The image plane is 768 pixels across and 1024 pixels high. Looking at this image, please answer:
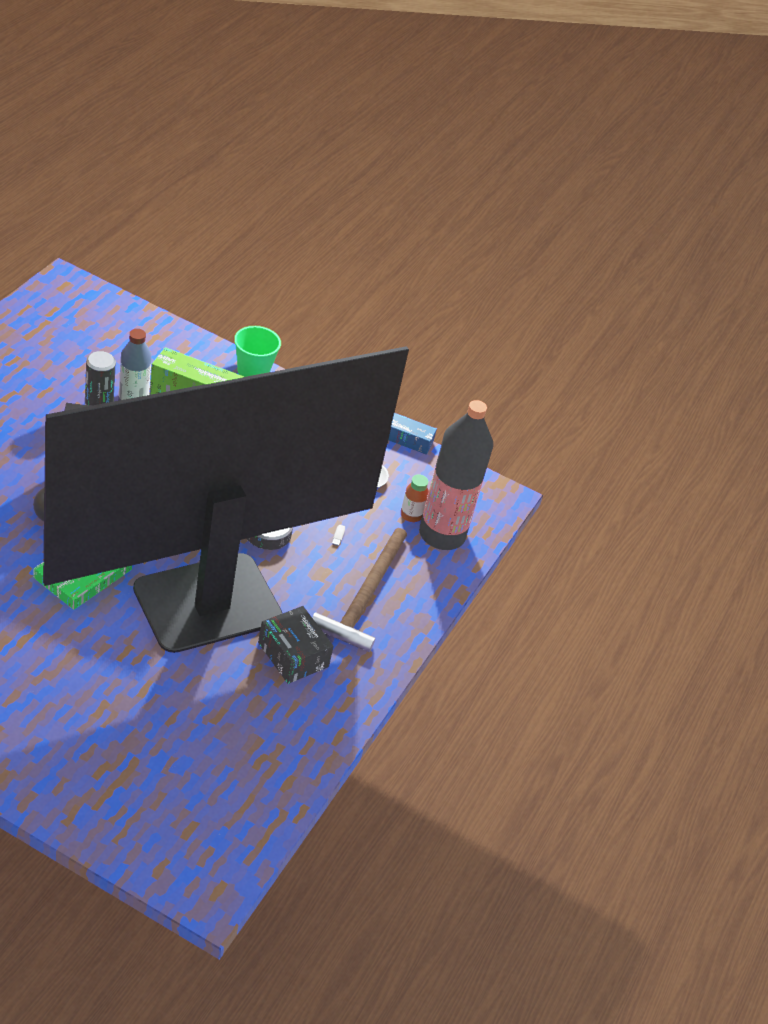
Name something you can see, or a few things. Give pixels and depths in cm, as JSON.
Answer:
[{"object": "box", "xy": [295, 644], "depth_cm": 249.0}, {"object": "bottle", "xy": [457, 480], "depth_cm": 265.2}]

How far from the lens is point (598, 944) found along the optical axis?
3045 millimetres

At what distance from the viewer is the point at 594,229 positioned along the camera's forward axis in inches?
190.44

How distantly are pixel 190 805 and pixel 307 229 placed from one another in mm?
2609

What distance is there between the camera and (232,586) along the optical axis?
254.0 centimetres

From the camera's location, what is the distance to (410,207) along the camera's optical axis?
4.752 m

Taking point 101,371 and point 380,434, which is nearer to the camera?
point 380,434

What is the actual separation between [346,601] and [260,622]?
0.165 meters

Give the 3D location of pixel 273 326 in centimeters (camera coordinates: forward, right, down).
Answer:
(423.3, -30.5, -51.2)

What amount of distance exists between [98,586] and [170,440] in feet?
1.328

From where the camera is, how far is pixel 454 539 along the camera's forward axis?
2.759 m

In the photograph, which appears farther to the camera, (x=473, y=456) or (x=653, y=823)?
(x=653, y=823)

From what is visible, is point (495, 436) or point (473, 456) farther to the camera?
point (495, 436)

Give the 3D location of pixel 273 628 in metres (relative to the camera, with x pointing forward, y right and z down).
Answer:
(2.506, -0.181, 0.190)

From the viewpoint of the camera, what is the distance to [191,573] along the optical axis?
262.2cm

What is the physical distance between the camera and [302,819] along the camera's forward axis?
2.326 m

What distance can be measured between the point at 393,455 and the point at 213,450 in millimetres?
666

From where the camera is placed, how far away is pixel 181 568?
262.6cm
